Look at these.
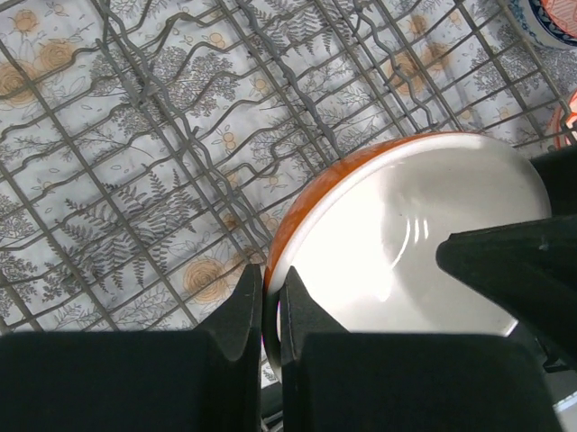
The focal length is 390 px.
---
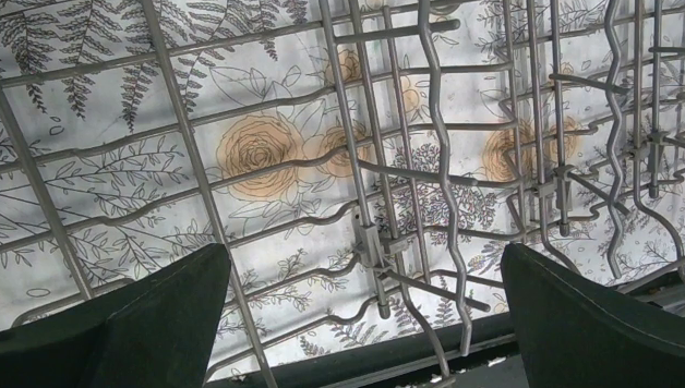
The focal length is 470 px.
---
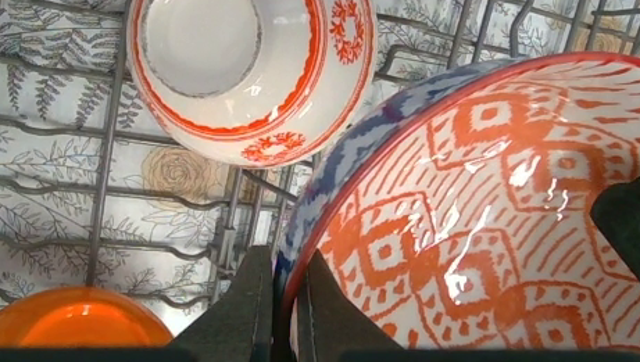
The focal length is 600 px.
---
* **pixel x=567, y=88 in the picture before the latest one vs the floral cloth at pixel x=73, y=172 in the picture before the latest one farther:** pixel x=567, y=88 in the picture before the latest one
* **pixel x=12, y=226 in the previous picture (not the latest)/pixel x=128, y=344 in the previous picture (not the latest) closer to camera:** pixel x=128, y=344 in the previous picture (not the latest)
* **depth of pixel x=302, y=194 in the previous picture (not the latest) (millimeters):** 232
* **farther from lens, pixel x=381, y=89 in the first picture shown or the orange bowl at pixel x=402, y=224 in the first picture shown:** pixel x=381, y=89 in the first picture shown
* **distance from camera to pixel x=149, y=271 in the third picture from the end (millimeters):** 343
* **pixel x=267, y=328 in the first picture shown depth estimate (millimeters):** 90
